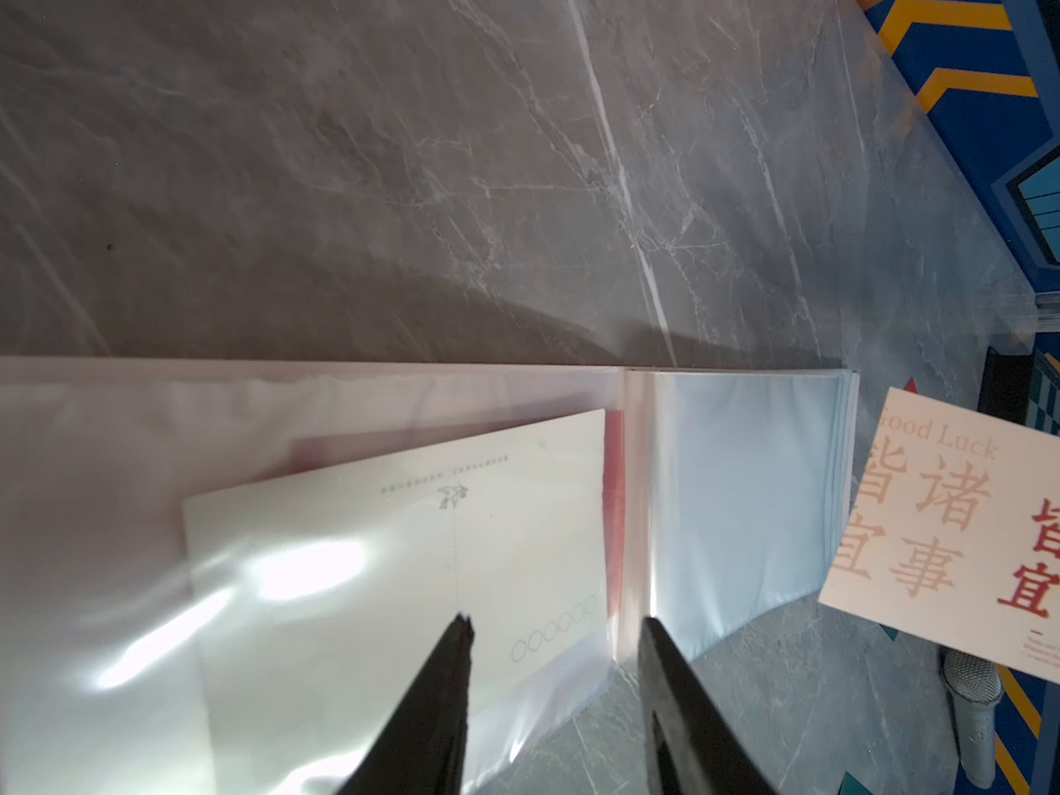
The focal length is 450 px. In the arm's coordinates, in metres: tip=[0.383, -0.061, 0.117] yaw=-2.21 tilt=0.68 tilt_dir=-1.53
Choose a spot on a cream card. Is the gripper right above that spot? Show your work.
Cream card: at (1024, 548)
Where the gripper would land: (425, 511)
Gap right in the image: about 0.205 m
Gap up in the image: about -0.016 m
Image right, in the arm's axes = (cos(yaw), sin(yaw)) = (cos(-2.21), sin(-2.21)) = (-0.597, -0.803)
Image up, in the arm's axes = (-sin(yaw), cos(yaw)) = (0.803, -0.597)
Move = gap right * image right + gap up * image up = 0.205 * (-0.597, -0.803) + (-0.016) * (0.803, -0.597) = (-0.135, -0.155) m
Goal = tip + move = (0.383, -0.061) + (-0.135, -0.155) = (0.248, -0.216) m
Length of the move = sqrt((-0.135)^2 + (-0.155)^2) = 0.206 m
Lined up (within 0.02 m)? 0.206 >= 0.02, so no
